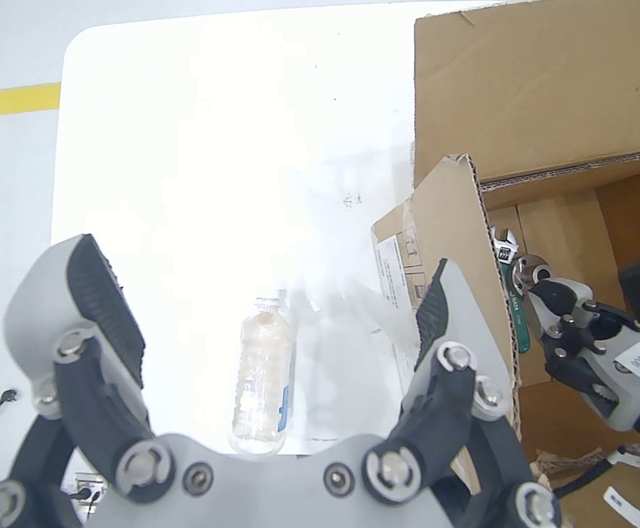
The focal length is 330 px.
So how much further back is the surface at <237, 61> than the surface at <578, 369>, then, in centimetres? A rough figure will do. Spell it out.
=> eighteen centimetres
In this picture, how far from the camera is the surface at <334, 422>, in centimetres? A rough figure will do. Spell it out.
=> forty-two centimetres
Which has the lower depth value, the surface at <114, 234> or the surface at <18, 373>?
=> the surface at <114, 234>
Depth estimate for the surface at <229, 59>, please. Report lengths in centimetres. A rough figure will do. Spell it out.
=> forty-five centimetres
depth from camera for the surface at <231, 419>
Report lengths in centimetres. A rough figure will do. Spell it out.
=> forty-one centimetres
